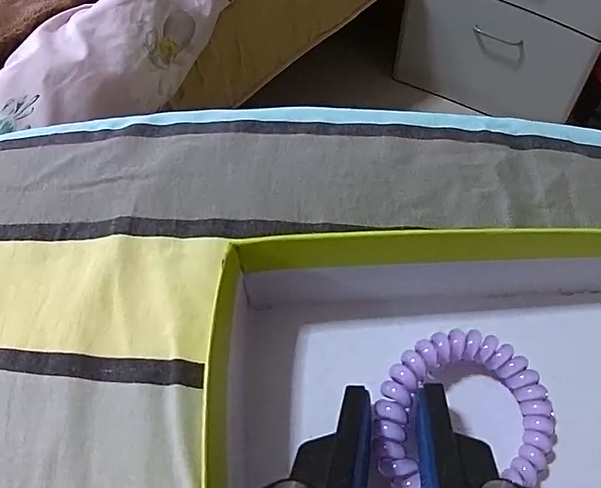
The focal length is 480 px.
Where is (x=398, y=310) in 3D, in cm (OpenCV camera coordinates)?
(2.9, 2.0, 14.0)

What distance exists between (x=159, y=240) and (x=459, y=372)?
10.8 cm

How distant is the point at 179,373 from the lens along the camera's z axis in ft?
0.44

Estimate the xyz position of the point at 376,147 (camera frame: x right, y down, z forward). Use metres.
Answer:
(0.029, -0.038, 0.184)

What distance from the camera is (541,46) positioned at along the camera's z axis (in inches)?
29.55

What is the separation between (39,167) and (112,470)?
13.4cm

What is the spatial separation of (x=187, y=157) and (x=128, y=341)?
7.6 centimetres

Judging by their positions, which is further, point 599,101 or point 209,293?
point 599,101

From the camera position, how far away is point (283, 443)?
121mm

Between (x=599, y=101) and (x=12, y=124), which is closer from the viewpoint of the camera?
(x=12, y=124)

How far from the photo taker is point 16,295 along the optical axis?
0.15m

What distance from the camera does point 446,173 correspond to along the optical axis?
176 mm

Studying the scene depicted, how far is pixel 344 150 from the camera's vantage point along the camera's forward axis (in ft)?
0.60

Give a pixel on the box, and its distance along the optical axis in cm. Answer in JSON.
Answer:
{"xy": [553, 244], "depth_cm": 12.4}

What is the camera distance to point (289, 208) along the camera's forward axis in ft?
0.55

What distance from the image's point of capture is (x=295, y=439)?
0.398 ft

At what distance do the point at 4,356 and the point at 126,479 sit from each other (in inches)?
2.52

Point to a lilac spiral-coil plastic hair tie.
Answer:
(462, 412)

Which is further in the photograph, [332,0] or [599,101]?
[599,101]
